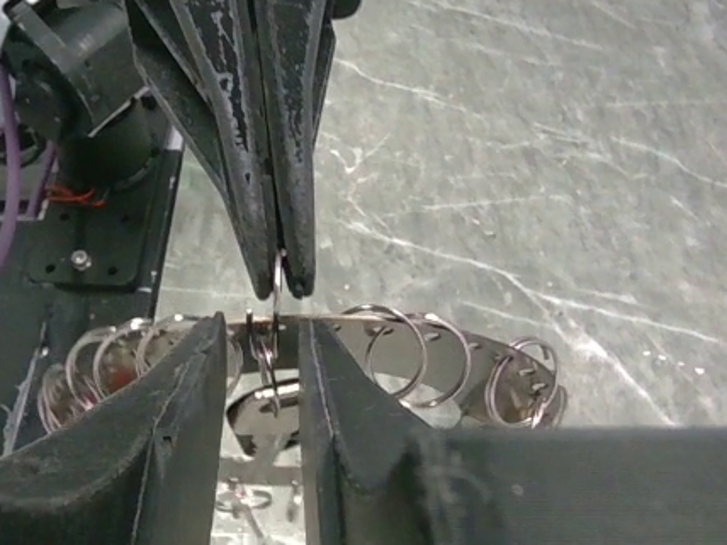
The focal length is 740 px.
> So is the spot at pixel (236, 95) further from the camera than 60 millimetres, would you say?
yep
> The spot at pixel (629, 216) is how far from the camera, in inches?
about 19.8 inches
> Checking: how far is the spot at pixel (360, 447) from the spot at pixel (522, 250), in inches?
about 16.4 inches
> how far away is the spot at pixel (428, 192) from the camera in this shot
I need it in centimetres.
about 50.5 centimetres
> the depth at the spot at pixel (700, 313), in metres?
about 0.466 metres
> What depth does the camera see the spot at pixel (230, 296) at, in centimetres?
about 45.6 centimetres
